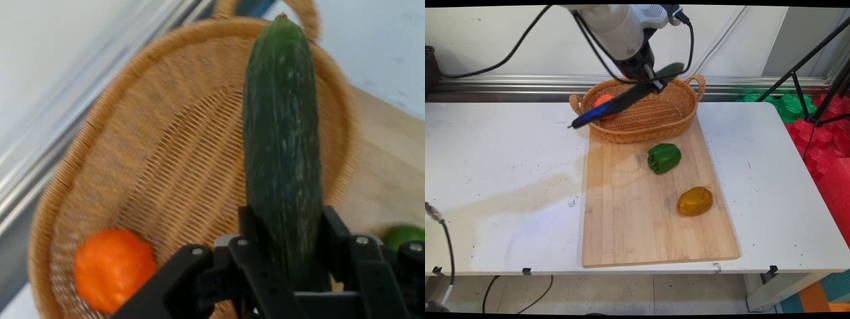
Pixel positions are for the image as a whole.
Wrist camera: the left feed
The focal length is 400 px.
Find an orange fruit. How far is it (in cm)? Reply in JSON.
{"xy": [111, 268], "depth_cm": 36.7}
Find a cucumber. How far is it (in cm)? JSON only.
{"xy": [282, 147], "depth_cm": 15.6}
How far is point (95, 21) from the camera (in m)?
0.577
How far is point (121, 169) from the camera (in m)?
0.453
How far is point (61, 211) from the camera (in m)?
0.419
